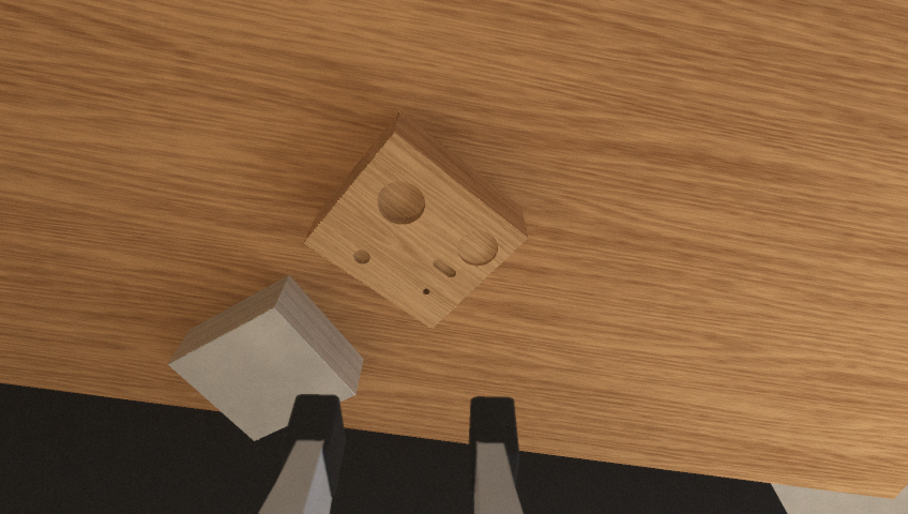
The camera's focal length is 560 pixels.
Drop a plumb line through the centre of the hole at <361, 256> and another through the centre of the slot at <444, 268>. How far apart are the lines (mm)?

74

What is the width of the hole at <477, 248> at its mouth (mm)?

36

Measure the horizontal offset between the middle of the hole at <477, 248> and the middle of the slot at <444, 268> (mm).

36

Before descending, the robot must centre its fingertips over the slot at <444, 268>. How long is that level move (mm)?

170

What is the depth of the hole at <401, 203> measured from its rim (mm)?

12

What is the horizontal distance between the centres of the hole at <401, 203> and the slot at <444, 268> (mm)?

73

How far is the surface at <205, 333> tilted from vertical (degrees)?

0

